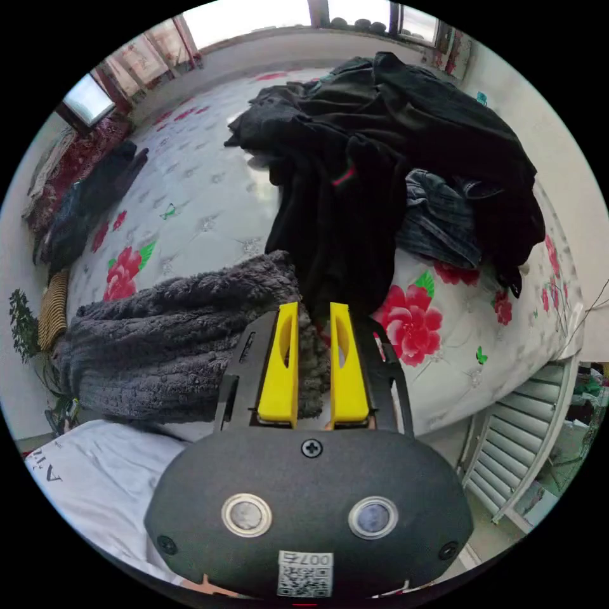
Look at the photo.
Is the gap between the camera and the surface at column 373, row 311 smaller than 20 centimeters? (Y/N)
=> N
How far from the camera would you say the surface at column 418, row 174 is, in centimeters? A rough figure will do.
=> 25
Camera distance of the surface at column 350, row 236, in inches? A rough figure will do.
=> 11
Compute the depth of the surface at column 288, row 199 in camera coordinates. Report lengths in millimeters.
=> 303
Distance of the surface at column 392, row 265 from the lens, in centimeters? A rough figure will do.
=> 31
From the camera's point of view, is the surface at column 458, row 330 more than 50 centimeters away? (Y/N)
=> N
